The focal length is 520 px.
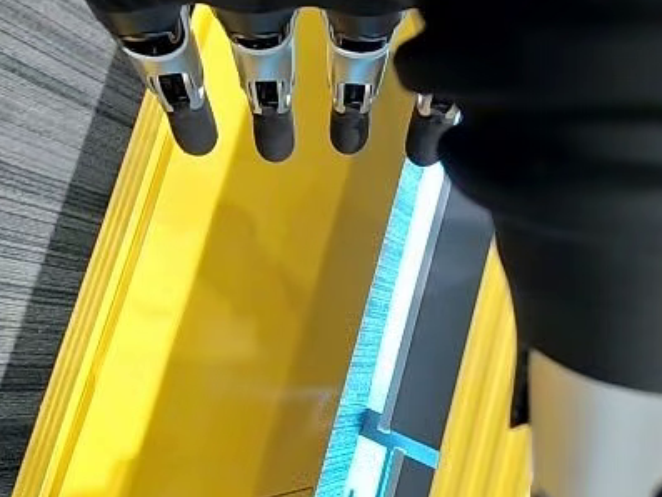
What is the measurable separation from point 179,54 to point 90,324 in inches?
14.46

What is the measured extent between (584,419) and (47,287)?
25.34 inches

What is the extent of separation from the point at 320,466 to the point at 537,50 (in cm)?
77.9

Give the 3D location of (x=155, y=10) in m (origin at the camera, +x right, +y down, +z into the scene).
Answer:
(-0.036, -0.049, 0.108)

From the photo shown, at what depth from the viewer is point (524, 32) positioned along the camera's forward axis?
0.168ft

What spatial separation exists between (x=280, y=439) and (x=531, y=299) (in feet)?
2.134

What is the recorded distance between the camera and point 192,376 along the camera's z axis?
52.4 cm

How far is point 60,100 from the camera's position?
23.27 inches

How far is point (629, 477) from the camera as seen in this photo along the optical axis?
0.211ft

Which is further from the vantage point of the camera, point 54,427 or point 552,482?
point 54,427

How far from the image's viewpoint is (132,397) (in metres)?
0.469

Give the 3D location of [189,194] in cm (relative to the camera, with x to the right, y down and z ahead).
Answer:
(-13.5, -5.1, 49.2)

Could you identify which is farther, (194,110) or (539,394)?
(194,110)

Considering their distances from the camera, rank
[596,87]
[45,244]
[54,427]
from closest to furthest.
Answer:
[596,87], [54,427], [45,244]

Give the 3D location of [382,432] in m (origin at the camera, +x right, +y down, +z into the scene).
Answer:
(0.107, 0.390, 1.099)

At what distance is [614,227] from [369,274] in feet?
2.416

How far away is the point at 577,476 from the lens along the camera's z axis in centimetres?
6.8

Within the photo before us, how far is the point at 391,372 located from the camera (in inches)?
44.30

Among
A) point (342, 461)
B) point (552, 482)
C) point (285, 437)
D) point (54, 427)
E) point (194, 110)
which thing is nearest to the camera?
point (552, 482)

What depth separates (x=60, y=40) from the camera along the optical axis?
0.586 m

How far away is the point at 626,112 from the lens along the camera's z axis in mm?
49

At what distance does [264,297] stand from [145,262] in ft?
0.558

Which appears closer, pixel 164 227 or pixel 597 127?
pixel 597 127
